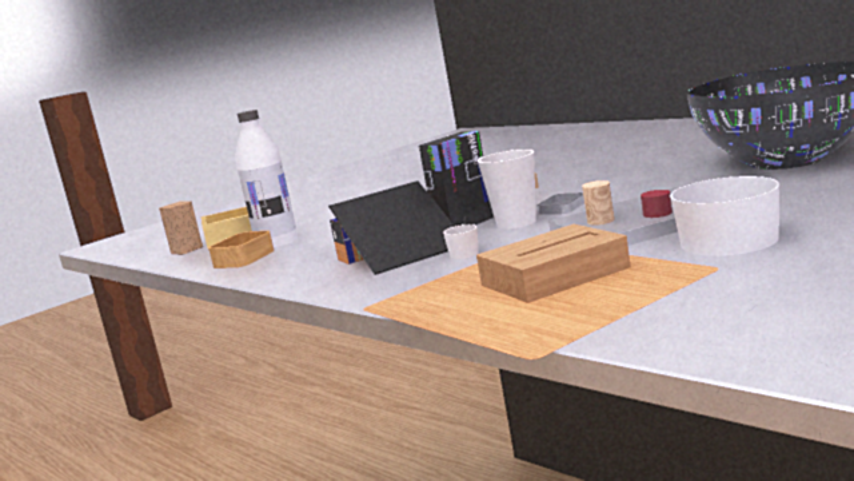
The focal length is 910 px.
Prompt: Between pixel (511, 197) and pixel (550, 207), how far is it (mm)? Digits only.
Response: 75

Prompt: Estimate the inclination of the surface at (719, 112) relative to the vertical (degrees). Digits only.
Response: 9

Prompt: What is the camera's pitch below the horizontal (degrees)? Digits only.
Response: 14

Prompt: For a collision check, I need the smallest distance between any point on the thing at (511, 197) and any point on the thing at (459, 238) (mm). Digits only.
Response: 82

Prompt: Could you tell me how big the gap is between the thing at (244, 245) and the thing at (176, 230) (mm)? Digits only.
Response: 116

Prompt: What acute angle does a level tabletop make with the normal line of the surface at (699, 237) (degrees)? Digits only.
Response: 5

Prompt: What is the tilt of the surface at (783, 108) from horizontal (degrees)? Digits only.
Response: 80

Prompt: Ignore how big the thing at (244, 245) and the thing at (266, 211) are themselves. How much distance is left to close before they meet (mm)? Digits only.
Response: 10

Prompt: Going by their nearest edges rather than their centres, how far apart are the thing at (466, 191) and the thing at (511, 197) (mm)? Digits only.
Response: 20

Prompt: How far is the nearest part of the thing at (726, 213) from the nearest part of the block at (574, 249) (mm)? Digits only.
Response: 63

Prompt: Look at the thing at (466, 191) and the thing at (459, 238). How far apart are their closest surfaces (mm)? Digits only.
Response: 89

